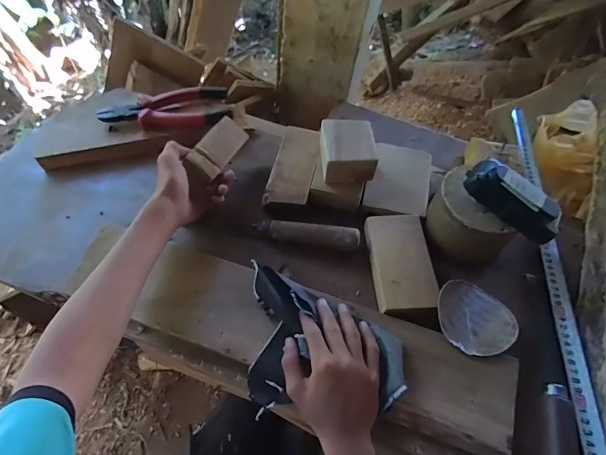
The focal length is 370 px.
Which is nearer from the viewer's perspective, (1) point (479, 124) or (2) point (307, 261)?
(2) point (307, 261)

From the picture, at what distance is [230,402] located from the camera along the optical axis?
54.4 cm

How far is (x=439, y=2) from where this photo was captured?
1.958 m

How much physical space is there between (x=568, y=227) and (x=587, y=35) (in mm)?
1838

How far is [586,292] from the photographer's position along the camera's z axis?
1.473 ft

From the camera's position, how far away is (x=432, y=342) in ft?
1.287

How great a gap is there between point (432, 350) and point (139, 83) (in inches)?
25.01

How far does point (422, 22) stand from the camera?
208.5 centimetres

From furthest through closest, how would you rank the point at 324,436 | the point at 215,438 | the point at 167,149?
1. the point at 215,438
2. the point at 167,149
3. the point at 324,436

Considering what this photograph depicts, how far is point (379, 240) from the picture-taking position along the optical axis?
45.4cm

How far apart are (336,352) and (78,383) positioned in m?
0.225

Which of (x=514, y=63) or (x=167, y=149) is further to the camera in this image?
(x=514, y=63)

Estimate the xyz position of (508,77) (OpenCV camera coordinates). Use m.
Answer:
(0.959, -0.695, 1.865)

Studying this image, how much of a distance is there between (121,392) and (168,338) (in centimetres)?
83.5

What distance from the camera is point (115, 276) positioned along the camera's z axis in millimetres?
350

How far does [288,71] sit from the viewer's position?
787 mm

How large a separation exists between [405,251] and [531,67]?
2.118 metres

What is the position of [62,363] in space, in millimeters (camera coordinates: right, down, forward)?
(-195, 110, 283)

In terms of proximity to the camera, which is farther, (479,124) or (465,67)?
(465,67)

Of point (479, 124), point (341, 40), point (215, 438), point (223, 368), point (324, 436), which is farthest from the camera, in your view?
point (479, 124)

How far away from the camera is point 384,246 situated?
17.70 inches

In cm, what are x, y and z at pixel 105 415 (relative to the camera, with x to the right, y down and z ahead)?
(-57.3, 54.5, 100.3)

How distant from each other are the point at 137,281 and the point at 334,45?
55.9cm
